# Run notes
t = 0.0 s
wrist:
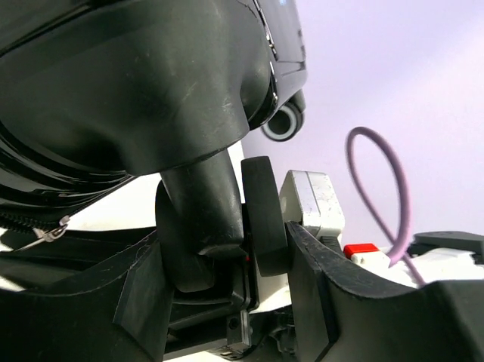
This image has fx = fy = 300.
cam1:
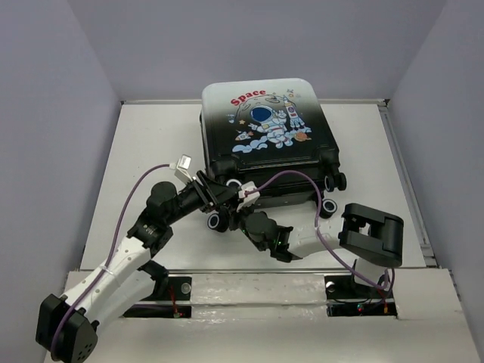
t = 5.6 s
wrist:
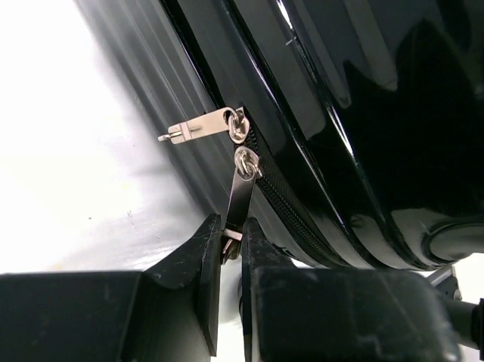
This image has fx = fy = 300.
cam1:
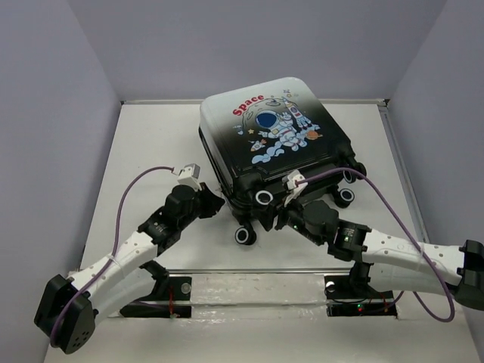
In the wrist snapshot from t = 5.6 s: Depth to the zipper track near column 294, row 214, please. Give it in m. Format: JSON {"value_m": 0.160}
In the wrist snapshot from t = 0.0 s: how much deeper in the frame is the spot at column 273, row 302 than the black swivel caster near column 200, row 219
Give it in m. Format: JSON {"value_m": 0.040}
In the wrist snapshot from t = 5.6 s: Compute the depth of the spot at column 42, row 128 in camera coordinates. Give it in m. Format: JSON {"value_m": 0.196}
